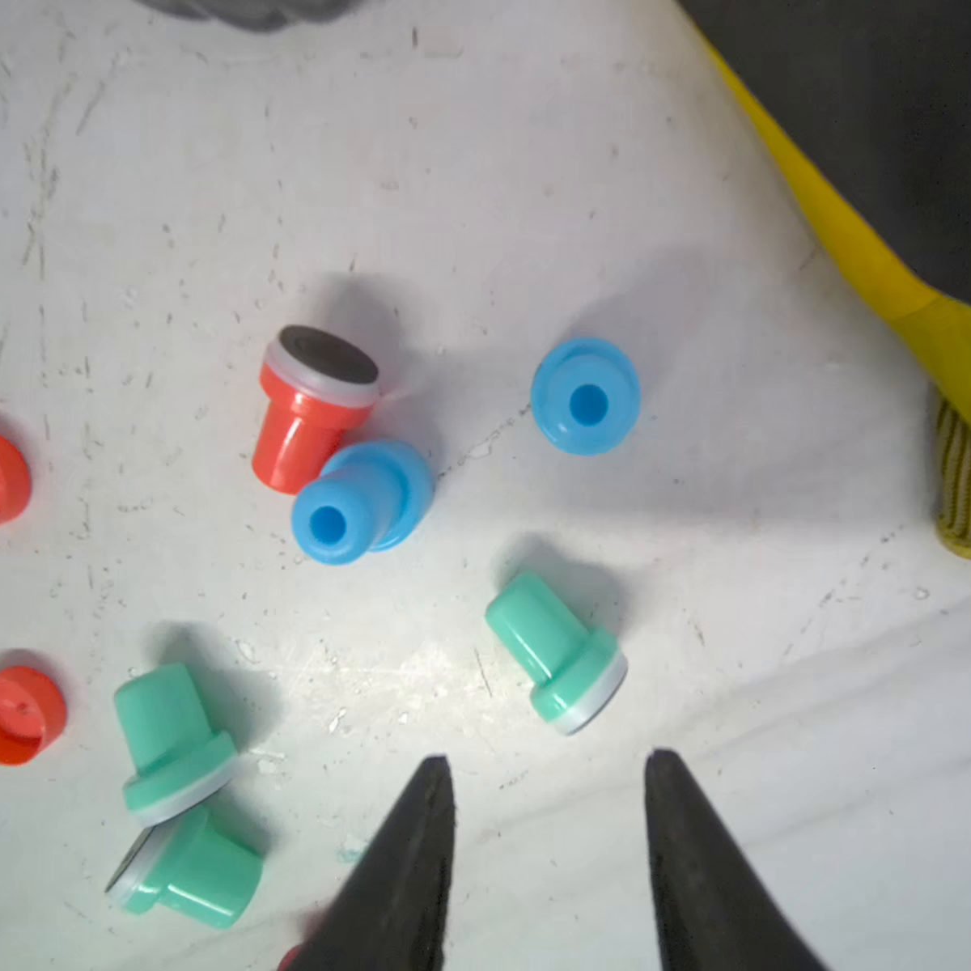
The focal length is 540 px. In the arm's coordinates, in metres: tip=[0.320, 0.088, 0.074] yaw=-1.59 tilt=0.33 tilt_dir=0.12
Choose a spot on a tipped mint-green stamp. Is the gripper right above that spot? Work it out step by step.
Tipped mint-green stamp: at (555, 652)
Where the gripper would land: (555, 674)
Error right in the picture: about 0.000 m
Error up in the picture: about 0.003 m
Picture right, in the arm's axes = (cos(yaw), sin(yaw)) = (cos(-1.59), sin(-1.59)) = (-0.019, -1.000)
Picture up, in the arm's axes = (-sin(yaw), cos(yaw)) = (1.000, -0.019)
Move = error right * picture right + error up * picture up = 0.000 * (-0.019, -1.000) + 0.003 * (1.000, -0.019) = (0.003, 0.000) m
Target = tip + move = (0.320, 0.088) + (0.003, 0.000) = (0.323, 0.088) m
Length of the move = sqrt(0.003^2 + 0.000^2) = 0.003 m
Lined up (within 0.02 m)? 0.003 < 0.02, so yes
